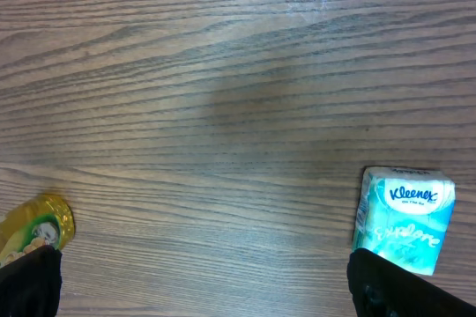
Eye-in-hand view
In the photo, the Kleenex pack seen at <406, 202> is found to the right of the gripper.
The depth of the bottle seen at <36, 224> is 25 centimetres.
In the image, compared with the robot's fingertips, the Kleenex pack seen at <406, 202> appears higher.
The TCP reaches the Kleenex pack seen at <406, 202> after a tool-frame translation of 13 centimetres right, 3 centimetres down and 9 centimetres forward.
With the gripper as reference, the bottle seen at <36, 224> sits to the left.
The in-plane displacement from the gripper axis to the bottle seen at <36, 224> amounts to 16 centimetres left and 9 centimetres down.
